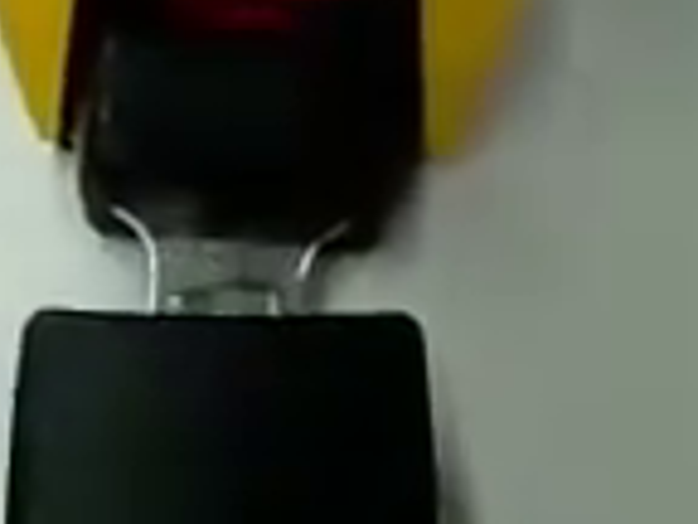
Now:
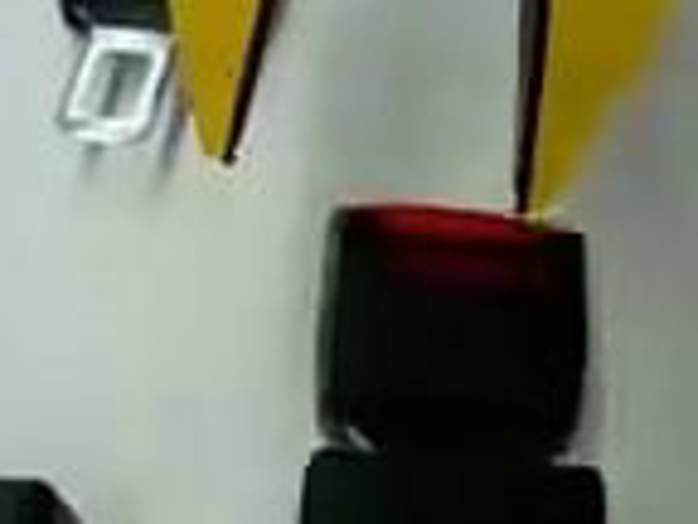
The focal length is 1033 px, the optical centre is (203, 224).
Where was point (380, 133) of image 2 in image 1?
out of view
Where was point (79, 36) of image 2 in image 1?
out of view
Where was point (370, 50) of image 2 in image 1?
out of view
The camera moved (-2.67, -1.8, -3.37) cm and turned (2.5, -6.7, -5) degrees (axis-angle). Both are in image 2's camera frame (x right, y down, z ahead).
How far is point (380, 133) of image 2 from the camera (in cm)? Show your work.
In image 1: out of view, so can't triangulate
Estimated depth ≈ 24.1 cm
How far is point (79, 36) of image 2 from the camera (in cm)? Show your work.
In image 1: out of view, so can't triangulate
Estimated depth ≈ 26.4 cm
